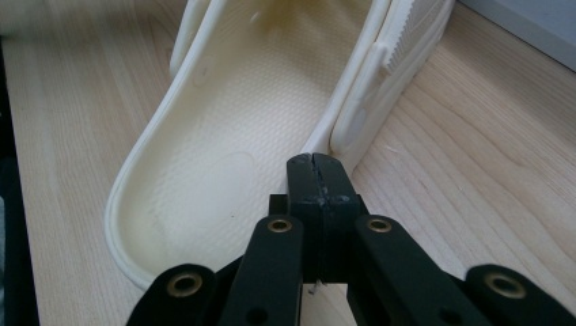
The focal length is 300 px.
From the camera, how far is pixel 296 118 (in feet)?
0.592

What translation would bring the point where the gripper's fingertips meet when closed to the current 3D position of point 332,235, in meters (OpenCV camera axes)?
(0.003, 0.013, -0.034)

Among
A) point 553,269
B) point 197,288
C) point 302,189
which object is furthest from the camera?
point 553,269

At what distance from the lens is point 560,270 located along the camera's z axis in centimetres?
13.0

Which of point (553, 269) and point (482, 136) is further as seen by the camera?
point (482, 136)

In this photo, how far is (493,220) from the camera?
14.3 cm

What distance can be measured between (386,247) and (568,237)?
0.130 m

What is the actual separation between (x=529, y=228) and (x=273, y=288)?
14.6 cm

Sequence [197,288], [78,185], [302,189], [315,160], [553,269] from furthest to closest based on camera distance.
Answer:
[78,185] > [553,269] > [315,160] > [302,189] > [197,288]

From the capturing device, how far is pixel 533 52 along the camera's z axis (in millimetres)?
180

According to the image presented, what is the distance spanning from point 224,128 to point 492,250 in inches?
6.06

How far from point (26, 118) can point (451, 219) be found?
29.0cm

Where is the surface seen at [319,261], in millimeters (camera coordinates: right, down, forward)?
(9, 27, 80)

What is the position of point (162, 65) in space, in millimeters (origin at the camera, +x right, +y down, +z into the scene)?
(-94, -73, 220)

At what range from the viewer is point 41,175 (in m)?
0.193

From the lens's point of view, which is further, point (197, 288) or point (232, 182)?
point (232, 182)

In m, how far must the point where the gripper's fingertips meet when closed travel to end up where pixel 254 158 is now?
0.067

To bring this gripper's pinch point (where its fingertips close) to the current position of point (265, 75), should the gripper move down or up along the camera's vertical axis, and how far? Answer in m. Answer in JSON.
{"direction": "up", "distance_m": 0.064}

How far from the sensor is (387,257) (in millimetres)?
61

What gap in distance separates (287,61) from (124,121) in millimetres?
119

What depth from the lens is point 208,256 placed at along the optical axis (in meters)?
0.147

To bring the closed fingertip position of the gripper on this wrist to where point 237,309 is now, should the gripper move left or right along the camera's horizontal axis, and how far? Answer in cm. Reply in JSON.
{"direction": "left", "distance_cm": 1.7}

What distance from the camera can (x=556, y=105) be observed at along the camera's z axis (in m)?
0.163

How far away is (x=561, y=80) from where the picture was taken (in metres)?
0.170

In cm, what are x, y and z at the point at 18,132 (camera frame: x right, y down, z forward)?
(-19.5, -2.2, 21.2)

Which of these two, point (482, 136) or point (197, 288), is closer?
point (197, 288)

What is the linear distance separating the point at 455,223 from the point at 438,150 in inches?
1.61
